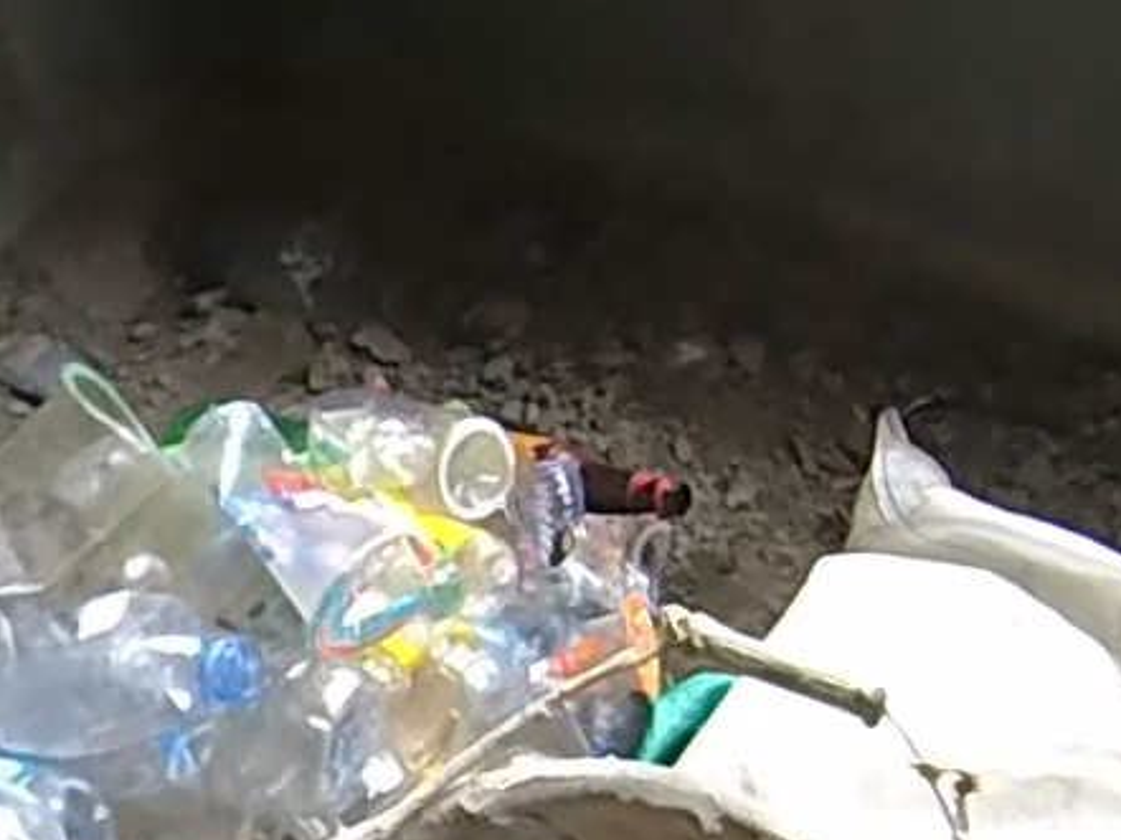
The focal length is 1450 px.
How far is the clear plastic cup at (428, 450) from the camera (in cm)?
104.9
